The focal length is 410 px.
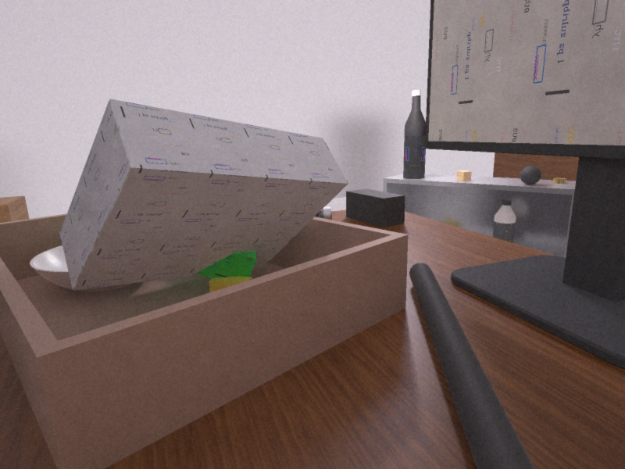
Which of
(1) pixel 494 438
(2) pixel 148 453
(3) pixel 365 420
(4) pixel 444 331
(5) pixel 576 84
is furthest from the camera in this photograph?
(5) pixel 576 84

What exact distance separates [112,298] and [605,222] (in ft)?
1.643

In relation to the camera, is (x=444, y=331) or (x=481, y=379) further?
(x=444, y=331)

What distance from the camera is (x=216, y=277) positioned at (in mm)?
448

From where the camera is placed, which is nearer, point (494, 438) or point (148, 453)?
point (494, 438)

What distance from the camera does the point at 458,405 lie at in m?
0.236

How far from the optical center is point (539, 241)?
4.529 feet

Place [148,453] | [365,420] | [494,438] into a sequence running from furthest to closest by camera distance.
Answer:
[365,420]
[148,453]
[494,438]

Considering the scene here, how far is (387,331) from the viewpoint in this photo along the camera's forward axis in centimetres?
35.9

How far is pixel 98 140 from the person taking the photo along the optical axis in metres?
0.299

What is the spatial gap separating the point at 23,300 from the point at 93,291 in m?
0.209

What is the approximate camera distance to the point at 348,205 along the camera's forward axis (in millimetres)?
813

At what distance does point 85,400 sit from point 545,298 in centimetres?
38.9

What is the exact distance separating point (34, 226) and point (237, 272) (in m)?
0.276

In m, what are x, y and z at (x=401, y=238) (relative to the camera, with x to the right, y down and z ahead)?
(0.083, 0.003, 0.379)

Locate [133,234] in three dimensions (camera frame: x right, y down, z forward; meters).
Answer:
(-0.143, 0.000, 0.325)

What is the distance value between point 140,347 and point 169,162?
126 mm

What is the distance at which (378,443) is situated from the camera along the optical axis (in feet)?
0.758

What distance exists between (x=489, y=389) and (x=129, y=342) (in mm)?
205

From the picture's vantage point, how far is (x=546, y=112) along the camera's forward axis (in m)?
0.414

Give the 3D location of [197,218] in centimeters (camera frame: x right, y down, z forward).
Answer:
(-9.8, -1.4, 34.6)

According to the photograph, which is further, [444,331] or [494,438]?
[444,331]

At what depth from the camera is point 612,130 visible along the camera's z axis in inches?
14.00
